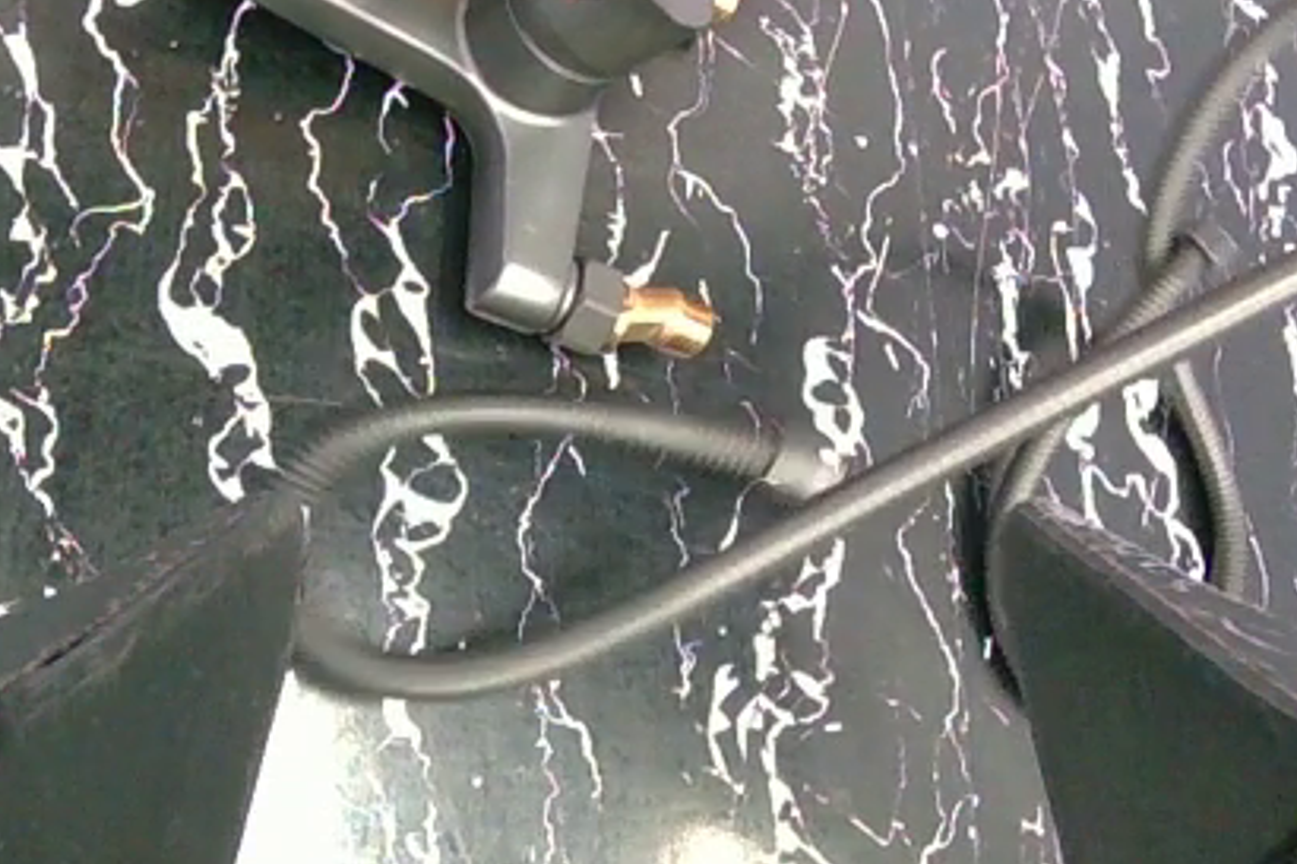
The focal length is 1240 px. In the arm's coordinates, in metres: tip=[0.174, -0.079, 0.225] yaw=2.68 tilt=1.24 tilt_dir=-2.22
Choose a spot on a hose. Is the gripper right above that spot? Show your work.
Hose: pixel (349, 666)
Where the gripper would land: (267, 656)
Error right in the image ≈ 0.022 m
Error up in the image ≈ -0.001 m
Image right, in the arm's axes = (cos(yaw), sin(yaw)) = (cos(2.68), sin(2.68)) = (-0.895, 0.445)
Image up, in the arm's axes = (-sin(yaw), cos(yaw)) = (-0.445, -0.895)
Move = error right × image right + error up × image up = 0.022 × (-0.895, 0.445) + (-0.001) × (-0.445, -0.895) = (-0.019, 0.011) m
Goal = tip + move = (0.174, -0.079) + (-0.019, 0.011) = (0.155, -0.068) m
Distance to move = √((-0.019)² + 0.011²) = 0.022 m
Lined up (within 0.02 m)? 0.022 ≥ 0.02, so no
